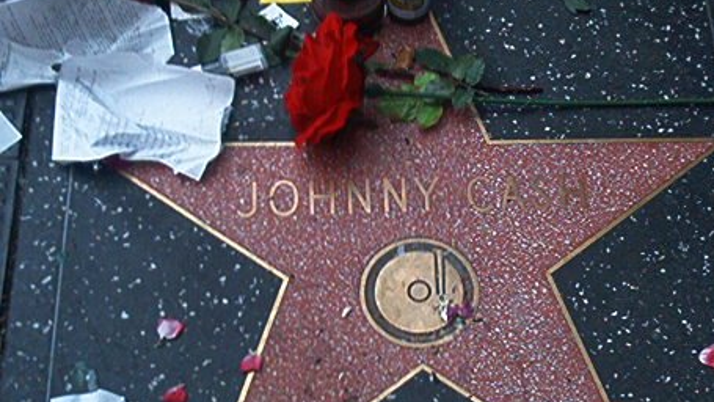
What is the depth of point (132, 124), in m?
1.506
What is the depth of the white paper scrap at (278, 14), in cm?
160.3
